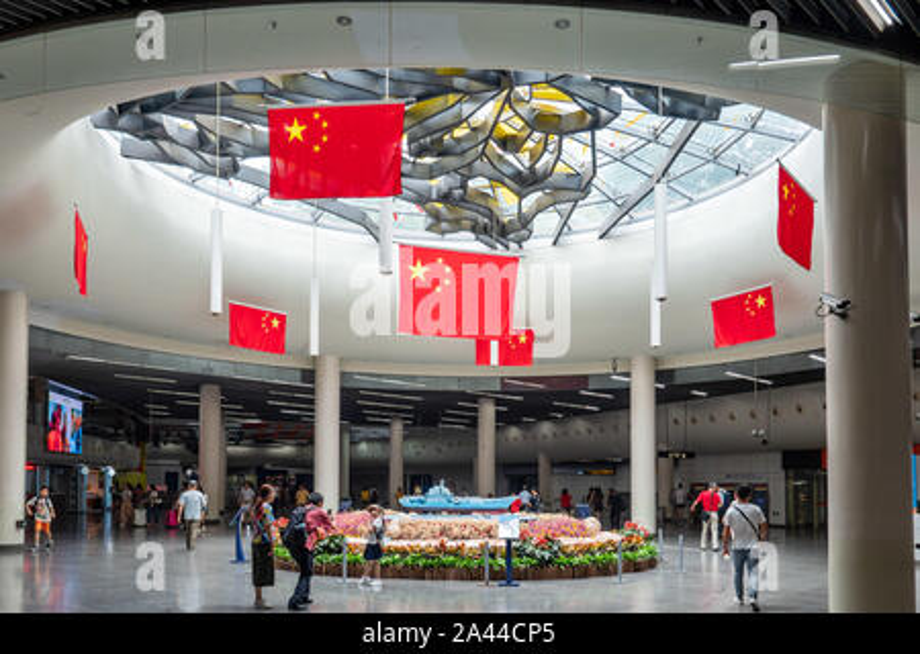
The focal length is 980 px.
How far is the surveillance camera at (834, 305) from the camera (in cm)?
1053.1
